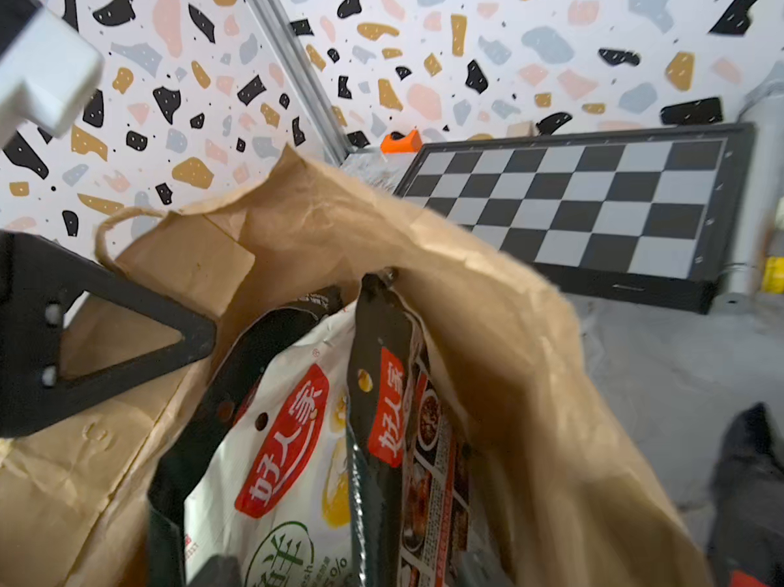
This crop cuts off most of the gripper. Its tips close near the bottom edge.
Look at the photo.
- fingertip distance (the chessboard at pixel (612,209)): 43.6 cm
